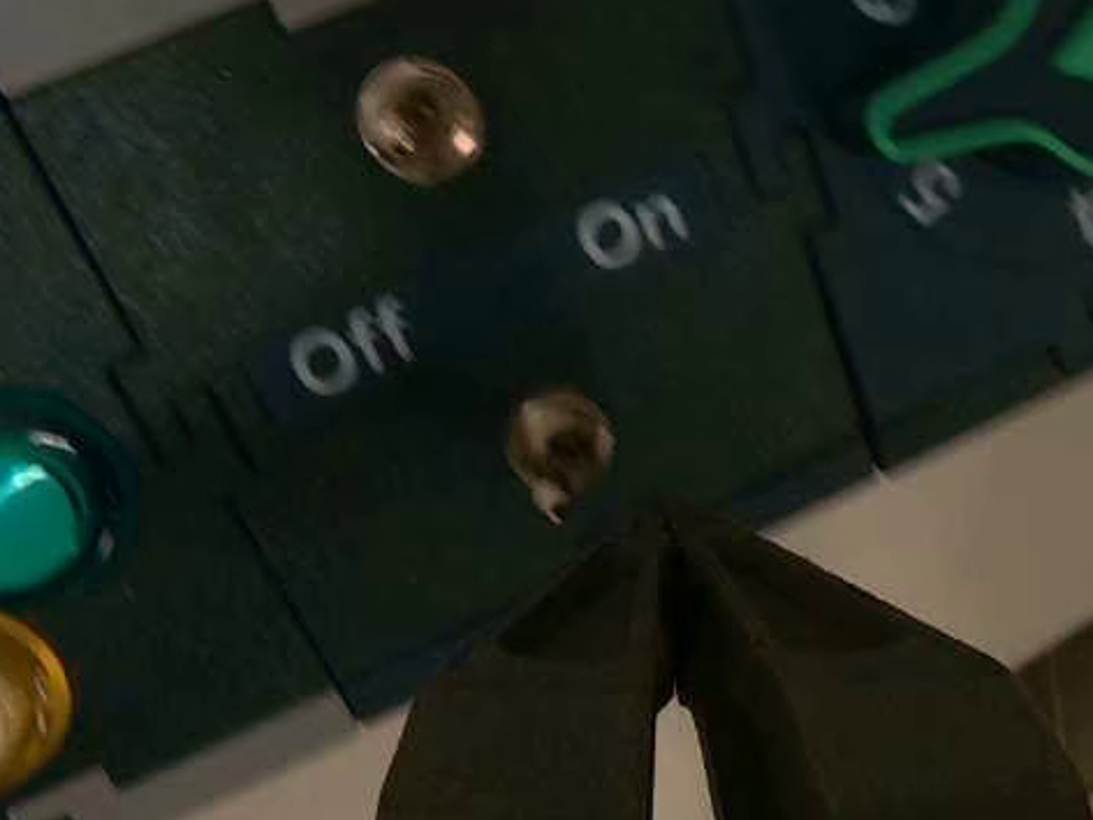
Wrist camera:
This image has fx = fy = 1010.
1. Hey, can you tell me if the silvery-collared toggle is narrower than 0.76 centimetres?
No
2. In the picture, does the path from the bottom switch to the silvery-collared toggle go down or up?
Up
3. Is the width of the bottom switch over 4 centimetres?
No
